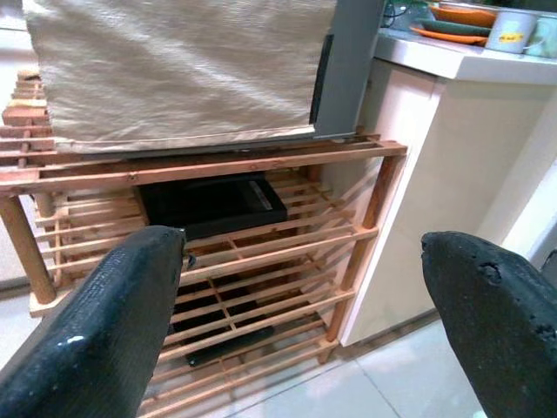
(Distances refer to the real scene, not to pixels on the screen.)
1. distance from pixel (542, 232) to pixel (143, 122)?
43.3 in
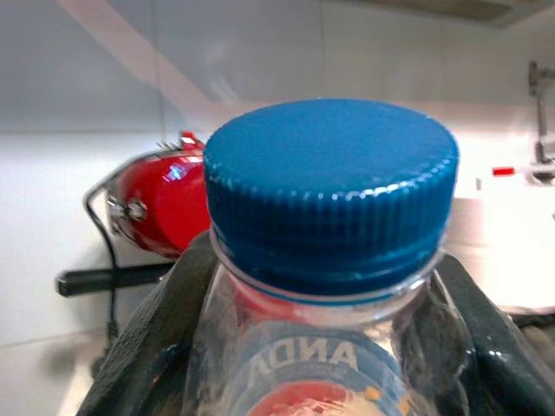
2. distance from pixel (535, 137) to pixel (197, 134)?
33.4 in
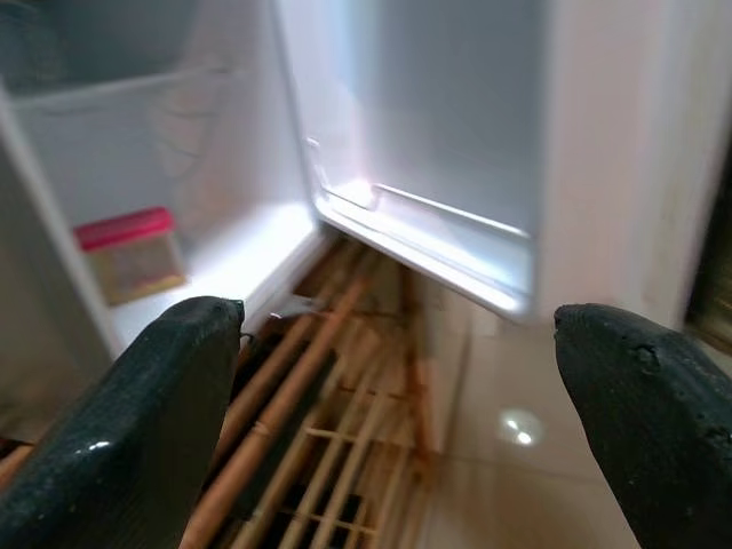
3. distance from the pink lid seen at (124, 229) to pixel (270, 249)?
5.9 in
